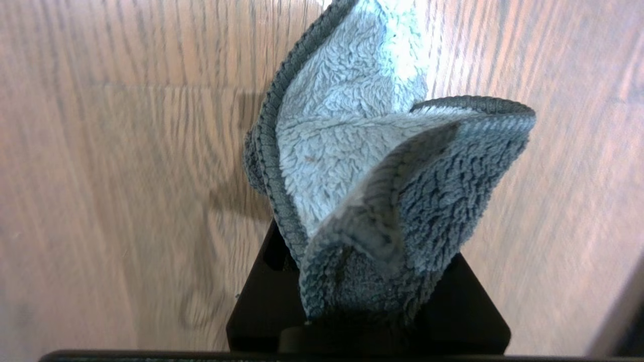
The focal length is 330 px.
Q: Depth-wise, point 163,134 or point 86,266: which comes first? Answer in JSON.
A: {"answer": "point 163,134"}
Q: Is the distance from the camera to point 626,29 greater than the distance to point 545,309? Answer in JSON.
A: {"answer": false}
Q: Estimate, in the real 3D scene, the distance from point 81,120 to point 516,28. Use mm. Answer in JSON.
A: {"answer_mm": 323}
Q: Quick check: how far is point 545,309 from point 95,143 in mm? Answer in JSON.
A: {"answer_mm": 462}
